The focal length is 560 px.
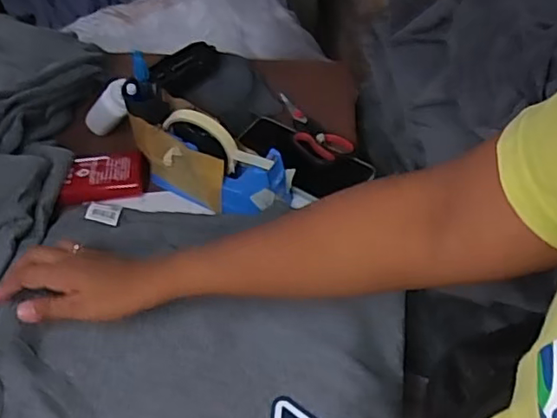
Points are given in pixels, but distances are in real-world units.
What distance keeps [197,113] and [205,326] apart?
0.217 metres

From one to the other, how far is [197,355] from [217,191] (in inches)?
7.33

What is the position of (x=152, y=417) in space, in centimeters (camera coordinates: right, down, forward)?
(-10.0, 16.6, 44.8)

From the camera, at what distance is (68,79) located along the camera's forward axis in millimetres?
686

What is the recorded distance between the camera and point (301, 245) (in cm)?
40.6

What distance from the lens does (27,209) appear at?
1.896ft

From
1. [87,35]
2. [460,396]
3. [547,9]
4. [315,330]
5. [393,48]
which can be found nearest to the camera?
[460,396]

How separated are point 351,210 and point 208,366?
190mm

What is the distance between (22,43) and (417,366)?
0.643m

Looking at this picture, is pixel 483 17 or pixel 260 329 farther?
pixel 483 17

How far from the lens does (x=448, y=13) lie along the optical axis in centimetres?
74.3

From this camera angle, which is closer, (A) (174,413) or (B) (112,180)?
(A) (174,413)

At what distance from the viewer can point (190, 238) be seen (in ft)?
1.880

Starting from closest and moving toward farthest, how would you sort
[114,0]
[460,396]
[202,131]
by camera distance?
[460,396] → [202,131] → [114,0]

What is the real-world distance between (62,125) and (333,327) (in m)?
0.434

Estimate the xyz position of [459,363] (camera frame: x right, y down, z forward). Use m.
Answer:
(0.133, 0.114, 0.421)

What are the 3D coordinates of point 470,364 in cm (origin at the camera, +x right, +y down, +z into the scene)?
(13.9, 11.3, 41.6)

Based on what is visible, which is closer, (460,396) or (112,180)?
(460,396)

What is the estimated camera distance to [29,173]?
0.579 meters

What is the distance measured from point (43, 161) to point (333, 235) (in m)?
0.352

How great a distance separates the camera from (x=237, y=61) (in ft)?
2.370

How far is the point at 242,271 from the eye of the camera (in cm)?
43.1

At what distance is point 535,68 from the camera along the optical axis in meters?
0.648
